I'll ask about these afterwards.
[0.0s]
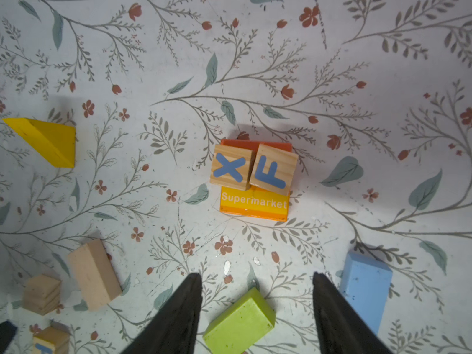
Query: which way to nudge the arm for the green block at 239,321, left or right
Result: Left.
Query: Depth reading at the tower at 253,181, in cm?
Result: Around 14.7 centimetres.
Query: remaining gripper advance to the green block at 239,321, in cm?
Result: Around 3.5 centimetres.
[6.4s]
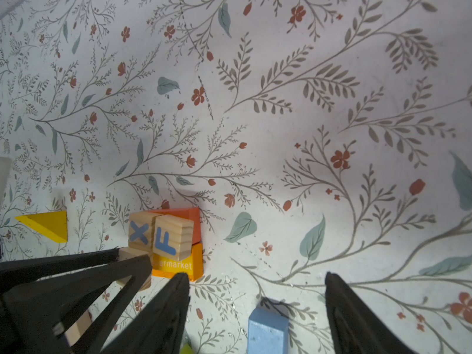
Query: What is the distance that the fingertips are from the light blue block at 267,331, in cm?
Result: Around 7.8 centimetres.
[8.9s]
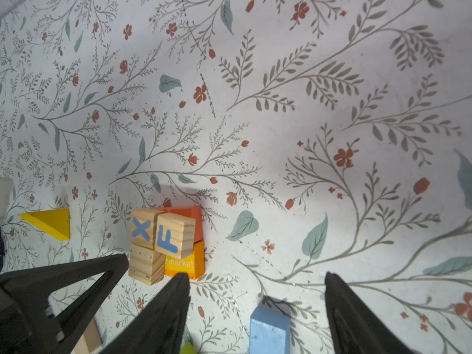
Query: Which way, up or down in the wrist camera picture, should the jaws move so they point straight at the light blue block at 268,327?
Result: Down.
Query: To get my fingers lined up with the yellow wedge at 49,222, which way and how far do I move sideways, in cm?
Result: Left: 27.1 centimetres.
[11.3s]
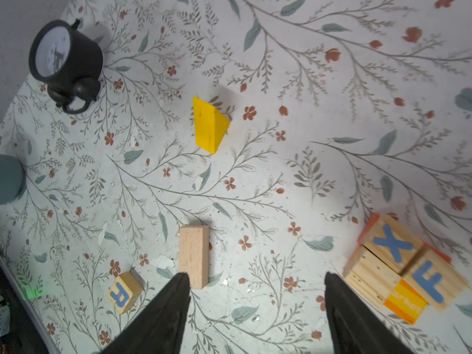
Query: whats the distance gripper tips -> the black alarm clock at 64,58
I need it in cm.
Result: Around 38.8 centimetres.
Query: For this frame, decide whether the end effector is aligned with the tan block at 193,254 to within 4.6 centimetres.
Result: Nope.
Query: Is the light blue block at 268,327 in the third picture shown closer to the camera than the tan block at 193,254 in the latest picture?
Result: Yep.
